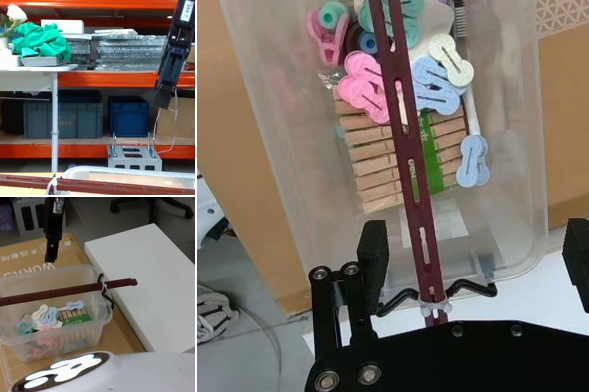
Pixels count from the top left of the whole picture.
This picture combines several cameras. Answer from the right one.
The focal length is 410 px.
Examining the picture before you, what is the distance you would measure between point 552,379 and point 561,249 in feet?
1.28

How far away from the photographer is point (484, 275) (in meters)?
0.33

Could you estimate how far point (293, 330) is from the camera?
1139 mm

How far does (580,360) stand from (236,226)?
1.458ft

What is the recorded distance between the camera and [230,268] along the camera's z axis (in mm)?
1066

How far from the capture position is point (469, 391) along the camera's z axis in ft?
0.34

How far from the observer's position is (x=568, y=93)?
1.394ft

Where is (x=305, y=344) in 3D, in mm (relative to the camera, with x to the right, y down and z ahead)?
(-233, 398, 1155)

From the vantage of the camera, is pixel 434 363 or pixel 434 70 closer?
pixel 434 363

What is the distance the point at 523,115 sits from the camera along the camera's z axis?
0.933ft

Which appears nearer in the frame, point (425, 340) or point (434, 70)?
point (425, 340)

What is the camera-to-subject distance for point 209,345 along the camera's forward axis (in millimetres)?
1148

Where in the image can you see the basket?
(523, 128)

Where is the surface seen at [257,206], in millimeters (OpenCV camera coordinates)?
(-148, 12, 481)

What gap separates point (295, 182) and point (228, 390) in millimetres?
1114

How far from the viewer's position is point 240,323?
3.691ft

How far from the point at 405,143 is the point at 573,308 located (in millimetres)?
354
